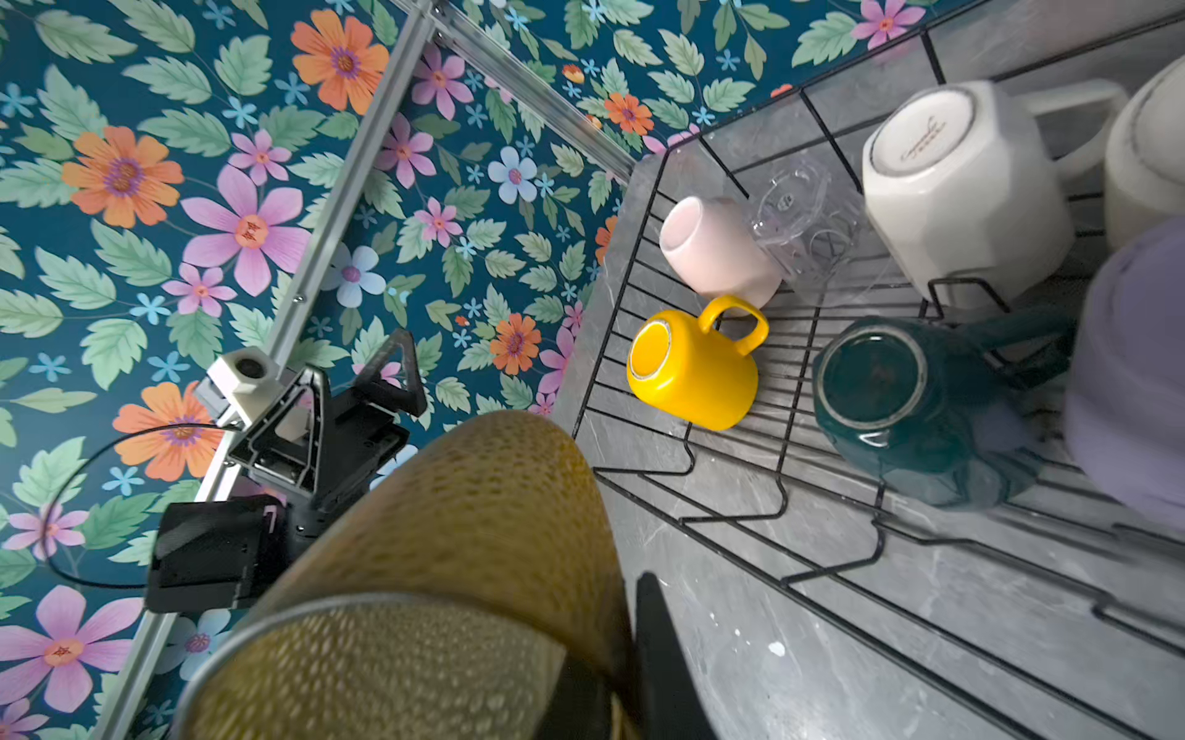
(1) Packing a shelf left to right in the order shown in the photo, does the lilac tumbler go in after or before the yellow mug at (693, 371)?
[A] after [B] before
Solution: A
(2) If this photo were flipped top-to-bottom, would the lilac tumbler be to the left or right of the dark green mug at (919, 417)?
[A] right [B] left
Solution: A
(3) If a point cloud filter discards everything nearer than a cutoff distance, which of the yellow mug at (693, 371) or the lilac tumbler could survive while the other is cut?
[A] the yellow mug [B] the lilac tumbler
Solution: A
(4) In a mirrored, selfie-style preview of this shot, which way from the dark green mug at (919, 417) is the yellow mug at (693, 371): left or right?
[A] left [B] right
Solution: B
